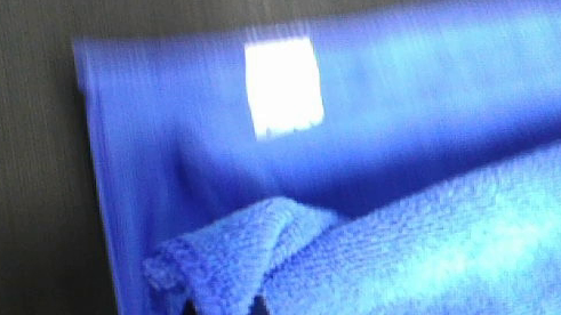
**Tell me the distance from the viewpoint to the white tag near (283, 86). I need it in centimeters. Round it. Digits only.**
19

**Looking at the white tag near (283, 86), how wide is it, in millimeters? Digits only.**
26

